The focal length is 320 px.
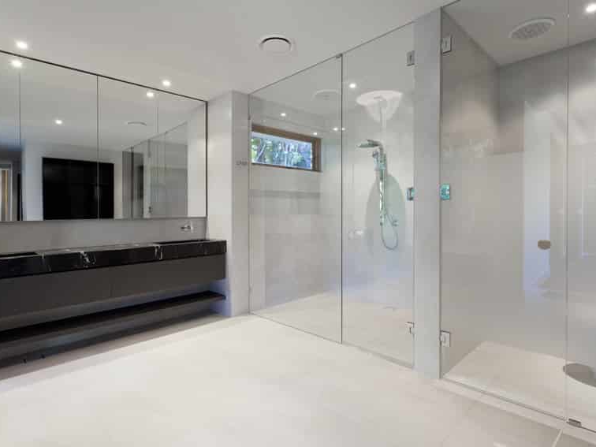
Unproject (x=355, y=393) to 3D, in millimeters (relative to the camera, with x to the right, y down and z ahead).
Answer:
(379, 1135, 2167)

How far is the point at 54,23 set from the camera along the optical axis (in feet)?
7.63

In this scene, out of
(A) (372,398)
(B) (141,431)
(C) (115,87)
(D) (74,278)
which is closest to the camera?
(B) (141,431)

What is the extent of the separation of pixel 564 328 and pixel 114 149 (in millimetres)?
4275

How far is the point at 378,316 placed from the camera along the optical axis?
3023 millimetres

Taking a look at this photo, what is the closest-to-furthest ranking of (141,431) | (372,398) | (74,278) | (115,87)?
(141,431) < (372,398) < (74,278) < (115,87)

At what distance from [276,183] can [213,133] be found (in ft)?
3.35

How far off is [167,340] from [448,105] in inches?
125

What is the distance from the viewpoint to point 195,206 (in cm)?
402

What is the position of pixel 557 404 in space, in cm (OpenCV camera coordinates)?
(160, 112, 203)

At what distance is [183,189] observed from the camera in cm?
392

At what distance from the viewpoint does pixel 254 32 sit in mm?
2530

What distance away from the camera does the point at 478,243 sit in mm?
2661

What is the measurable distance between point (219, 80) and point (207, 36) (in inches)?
33.1

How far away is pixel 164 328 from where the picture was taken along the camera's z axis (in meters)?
3.45

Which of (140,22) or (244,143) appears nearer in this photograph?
(140,22)

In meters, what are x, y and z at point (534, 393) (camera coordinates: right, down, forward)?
(1.54, 1.11, 2.14)

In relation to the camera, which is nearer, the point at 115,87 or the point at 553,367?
the point at 553,367

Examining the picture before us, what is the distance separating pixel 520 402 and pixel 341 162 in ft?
7.44

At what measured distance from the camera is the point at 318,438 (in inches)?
68.1

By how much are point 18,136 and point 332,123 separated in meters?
2.85

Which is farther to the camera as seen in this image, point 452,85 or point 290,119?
point 290,119

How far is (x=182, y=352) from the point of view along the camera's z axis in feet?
9.27
